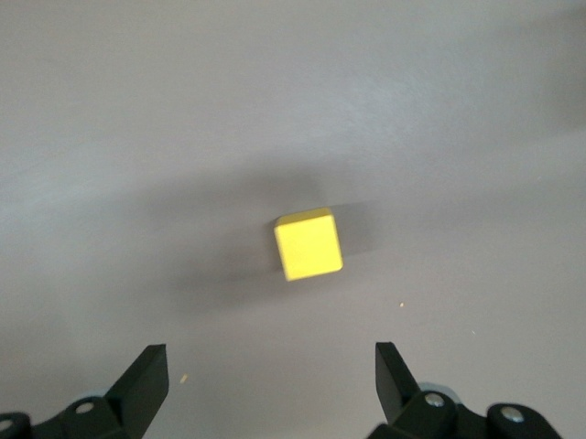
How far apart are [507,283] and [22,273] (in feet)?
1.626

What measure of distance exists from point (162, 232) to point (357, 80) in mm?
236

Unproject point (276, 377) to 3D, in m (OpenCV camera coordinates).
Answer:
(-0.021, 0.168, 0.379)

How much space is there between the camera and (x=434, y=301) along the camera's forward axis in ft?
1.185

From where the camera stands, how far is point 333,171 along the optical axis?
33.8cm

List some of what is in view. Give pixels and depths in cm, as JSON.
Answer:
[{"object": "block", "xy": [308, 243], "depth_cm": 30.3}]

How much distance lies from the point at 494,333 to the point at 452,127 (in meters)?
0.216

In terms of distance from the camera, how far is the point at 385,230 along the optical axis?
348 mm

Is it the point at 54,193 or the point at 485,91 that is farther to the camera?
the point at 54,193

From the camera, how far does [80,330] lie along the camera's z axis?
373 millimetres

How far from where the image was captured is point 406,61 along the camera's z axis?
31.7 centimetres

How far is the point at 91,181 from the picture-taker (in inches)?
13.47

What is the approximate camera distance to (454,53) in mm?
314

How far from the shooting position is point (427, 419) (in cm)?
9.6

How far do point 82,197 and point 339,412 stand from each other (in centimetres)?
35.0

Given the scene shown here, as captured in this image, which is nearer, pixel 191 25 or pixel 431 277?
pixel 191 25

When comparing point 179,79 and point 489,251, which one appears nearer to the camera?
point 179,79

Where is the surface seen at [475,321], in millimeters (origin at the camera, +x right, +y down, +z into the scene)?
(186, 104, 364)
